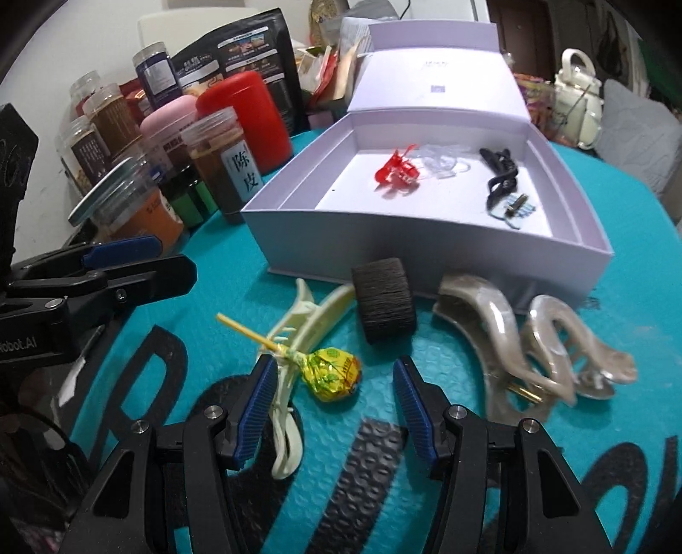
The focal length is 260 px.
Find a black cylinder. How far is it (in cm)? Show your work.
Pixel: (386, 305)
Edges: (375, 261), (393, 338)
Span in the image = sqrt((393 - 375)^2 + (338 - 261)^2) = 79 px
True span: about 3.7 cm
Distance = focal length * true span / span in the image = 260 * 3.7 / 79 = 12.2 cm
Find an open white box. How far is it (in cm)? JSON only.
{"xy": [426, 239], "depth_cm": 12.0}
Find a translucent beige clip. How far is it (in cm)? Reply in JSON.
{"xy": [533, 337], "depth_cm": 8.8}
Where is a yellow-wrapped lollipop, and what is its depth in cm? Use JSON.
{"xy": [335, 373], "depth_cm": 11.1}
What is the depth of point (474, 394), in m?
0.11
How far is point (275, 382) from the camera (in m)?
0.11
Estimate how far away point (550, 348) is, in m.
0.08
